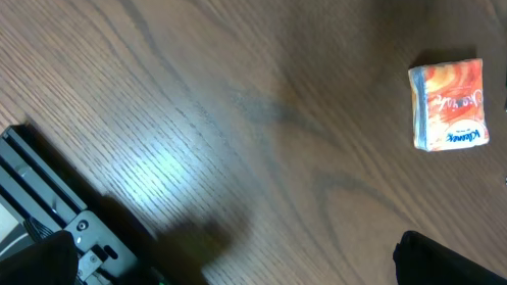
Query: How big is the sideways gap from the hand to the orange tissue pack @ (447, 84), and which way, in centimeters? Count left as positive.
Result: -17.6
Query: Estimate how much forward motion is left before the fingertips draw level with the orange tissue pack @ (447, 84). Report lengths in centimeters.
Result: 19.0
